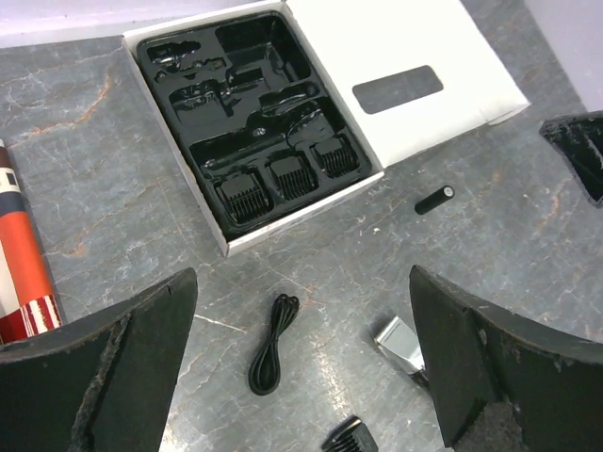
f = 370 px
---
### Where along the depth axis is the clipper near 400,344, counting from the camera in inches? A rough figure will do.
around 17 inches

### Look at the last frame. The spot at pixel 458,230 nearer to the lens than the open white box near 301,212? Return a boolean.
false

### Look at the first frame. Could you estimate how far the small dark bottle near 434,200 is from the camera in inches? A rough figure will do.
around 19 inches

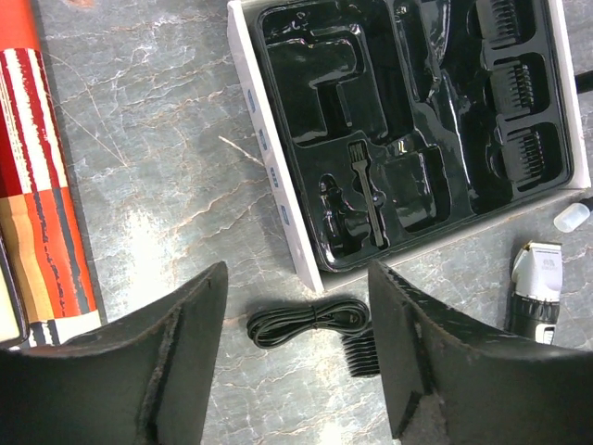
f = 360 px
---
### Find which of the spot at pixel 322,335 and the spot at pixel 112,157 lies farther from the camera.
the spot at pixel 322,335

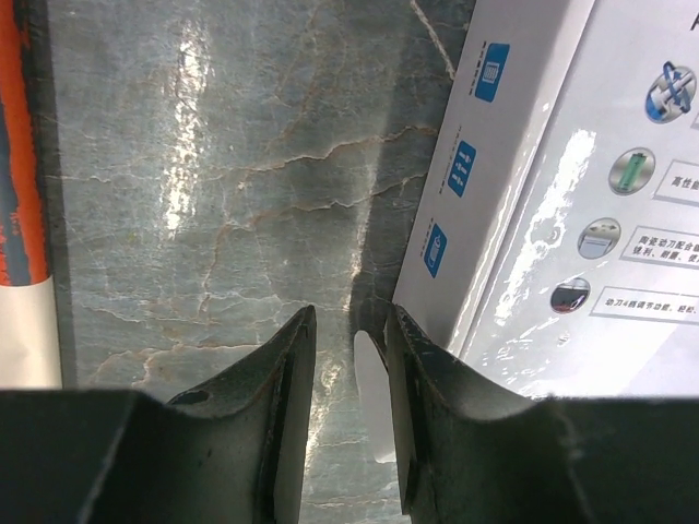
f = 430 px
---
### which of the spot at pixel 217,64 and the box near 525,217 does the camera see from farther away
the spot at pixel 217,64

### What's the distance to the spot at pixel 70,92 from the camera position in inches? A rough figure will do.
around 5 inches

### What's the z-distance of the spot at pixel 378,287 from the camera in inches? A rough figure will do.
around 8 inches

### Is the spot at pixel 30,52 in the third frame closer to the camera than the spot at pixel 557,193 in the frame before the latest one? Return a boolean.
true

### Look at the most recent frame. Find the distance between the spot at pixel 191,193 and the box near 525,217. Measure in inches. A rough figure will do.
around 5 inches

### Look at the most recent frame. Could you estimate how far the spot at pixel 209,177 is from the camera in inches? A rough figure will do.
around 6 inches

